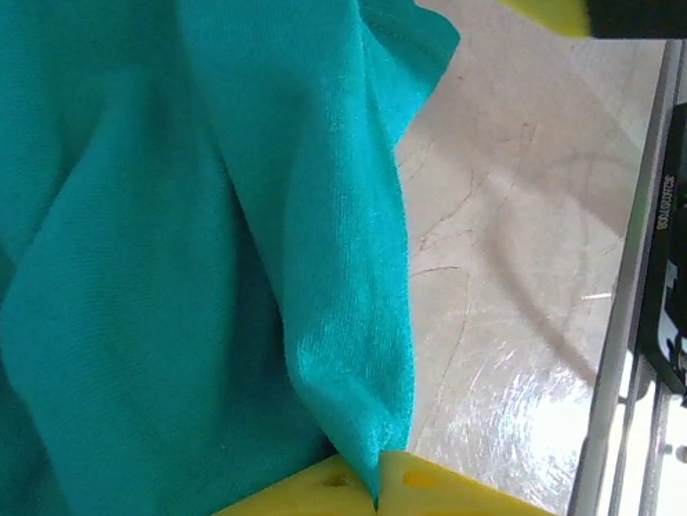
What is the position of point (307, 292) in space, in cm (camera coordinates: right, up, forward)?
(-0.5, -0.5, 8.1)

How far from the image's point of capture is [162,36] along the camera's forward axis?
4.15 inches

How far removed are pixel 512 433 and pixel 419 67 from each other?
130 mm

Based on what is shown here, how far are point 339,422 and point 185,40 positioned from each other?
6.6 cm

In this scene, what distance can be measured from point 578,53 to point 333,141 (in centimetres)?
24.3

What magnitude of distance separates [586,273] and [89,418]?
0.745ft

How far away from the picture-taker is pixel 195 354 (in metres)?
0.087

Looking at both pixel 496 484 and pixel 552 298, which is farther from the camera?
pixel 552 298

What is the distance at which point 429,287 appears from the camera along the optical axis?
17.5 centimetres

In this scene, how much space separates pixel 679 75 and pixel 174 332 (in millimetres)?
434

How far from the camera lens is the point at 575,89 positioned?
0.268 meters

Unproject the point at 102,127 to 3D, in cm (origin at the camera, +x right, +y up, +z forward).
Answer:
(-4.0, 2.1, 9.3)

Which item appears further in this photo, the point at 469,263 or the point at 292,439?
the point at 469,263

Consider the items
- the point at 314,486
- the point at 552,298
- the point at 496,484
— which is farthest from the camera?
the point at 552,298

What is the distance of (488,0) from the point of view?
22.7 cm

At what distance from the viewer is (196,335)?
0.289ft

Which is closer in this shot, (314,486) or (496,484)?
(314,486)

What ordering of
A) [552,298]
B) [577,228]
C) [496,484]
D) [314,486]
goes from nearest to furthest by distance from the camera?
[314,486]
[496,484]
[552,298]
[577,228]

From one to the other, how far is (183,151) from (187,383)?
0.040 meters

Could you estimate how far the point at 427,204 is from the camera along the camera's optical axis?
18.1 centimetres

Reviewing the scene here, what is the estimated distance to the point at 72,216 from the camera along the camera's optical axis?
0.269 ft

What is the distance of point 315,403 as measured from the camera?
7.8 cm

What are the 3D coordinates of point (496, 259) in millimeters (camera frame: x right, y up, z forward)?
(58, -1, 202)
